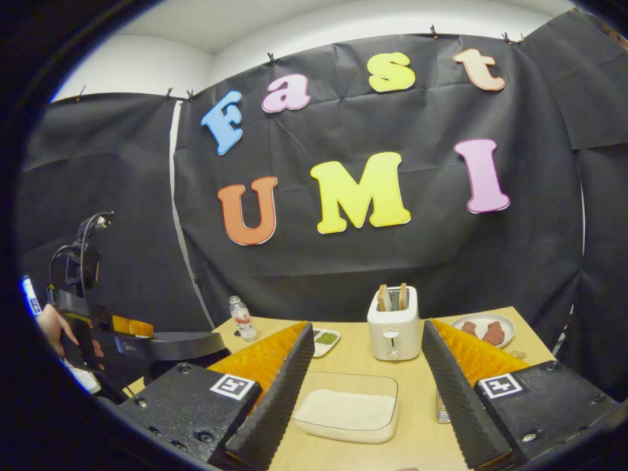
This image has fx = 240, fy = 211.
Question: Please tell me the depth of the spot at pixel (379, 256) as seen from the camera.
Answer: Looks like 0.855 m.

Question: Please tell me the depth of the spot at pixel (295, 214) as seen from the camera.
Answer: Looks like 0.946 m.

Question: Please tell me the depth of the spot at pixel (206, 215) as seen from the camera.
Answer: Looks like 1.009 m.

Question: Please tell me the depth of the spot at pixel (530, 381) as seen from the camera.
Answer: Looks like 0.041 m.

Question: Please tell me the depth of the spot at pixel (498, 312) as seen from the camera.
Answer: Looks like 0.570 m.

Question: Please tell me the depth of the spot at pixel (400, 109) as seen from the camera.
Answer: Looks like 0.772 m.

